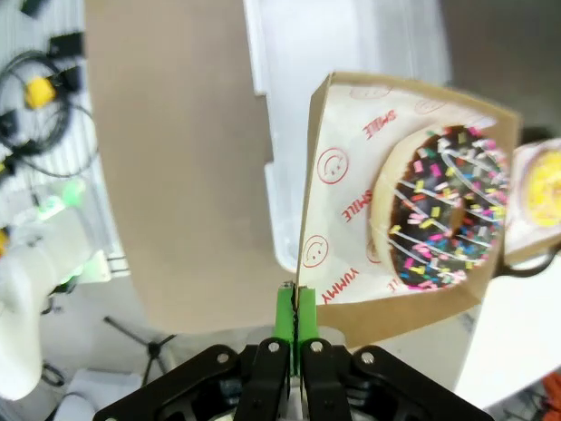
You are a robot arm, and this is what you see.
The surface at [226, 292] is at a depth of 21.8 inches.
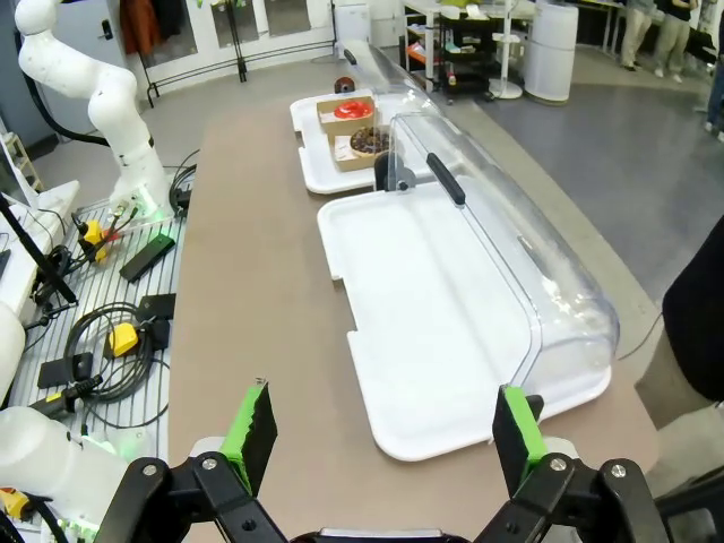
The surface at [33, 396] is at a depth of 25.2 inches.
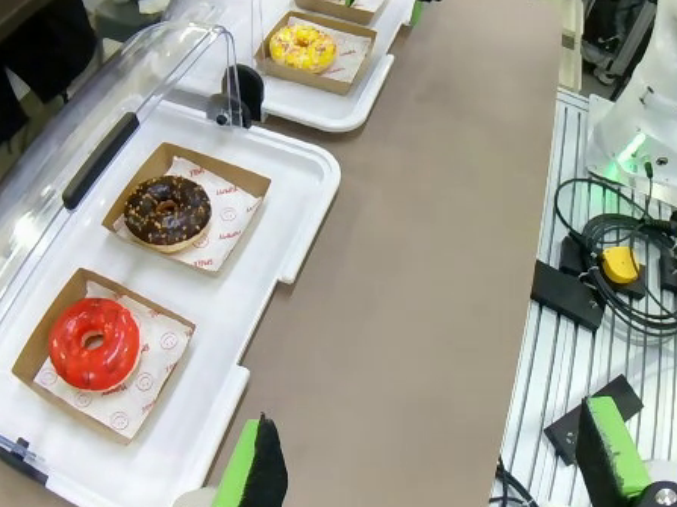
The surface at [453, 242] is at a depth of 24.4 inches.
